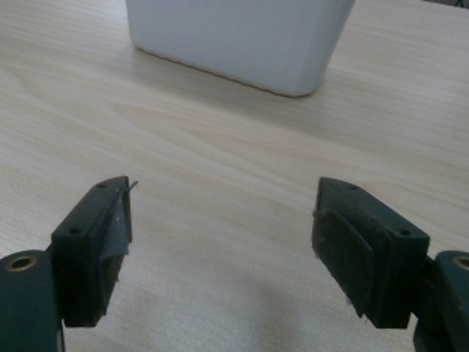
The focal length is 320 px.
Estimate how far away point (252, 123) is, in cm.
19.3
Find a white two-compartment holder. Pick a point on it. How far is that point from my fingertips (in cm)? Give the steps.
Where the fingertips would meet: at (218, 194), depth ~ 11.2 cm
White two-compartment holder: at (263, 41), depth ~ 19.5 cm
Ahead = object depth - fingertip depth = 19.5 - 11.2 = 8.3 cm
Right of the fingertips ~ 3.4 cm
Down from the fingertips ~ -8.9 cm
Total distance = sqrt(ahead**2 + right**2 + down**2) = sqrt(8.3**2 + 3.4**2 + (-8.9)**2) = 12.6 cm
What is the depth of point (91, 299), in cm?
6.7
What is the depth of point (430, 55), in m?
0.270
